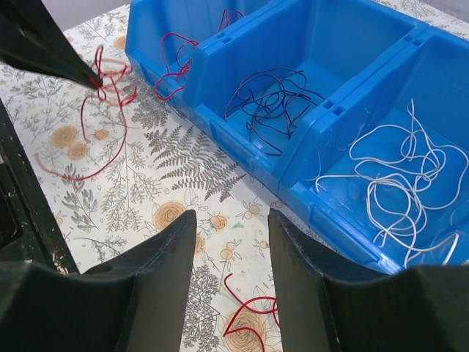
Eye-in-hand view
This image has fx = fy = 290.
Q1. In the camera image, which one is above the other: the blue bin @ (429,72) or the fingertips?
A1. The blue bin @ (429,72) appears above the fingertips in the camera image.

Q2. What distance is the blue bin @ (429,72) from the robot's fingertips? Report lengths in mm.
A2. That's about 322 millimetres.

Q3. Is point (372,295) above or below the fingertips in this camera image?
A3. In the camera image, point (372,295) is below the fingertips.

